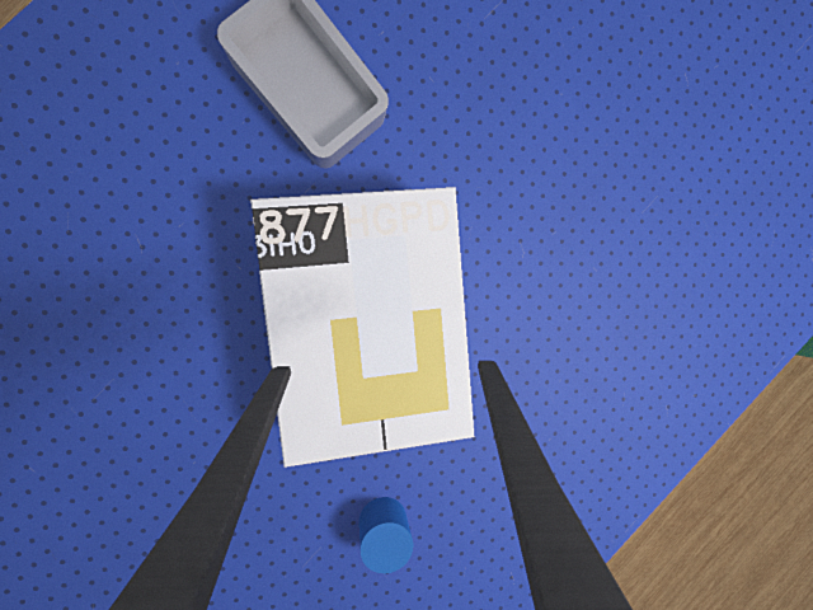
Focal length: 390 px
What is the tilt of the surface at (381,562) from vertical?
90 degrees
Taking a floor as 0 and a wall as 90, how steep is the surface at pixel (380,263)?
0 degrees
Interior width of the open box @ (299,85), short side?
43 mm
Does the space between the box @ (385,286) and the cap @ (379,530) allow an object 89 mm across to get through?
no
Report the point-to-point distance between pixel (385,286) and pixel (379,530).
150 mm
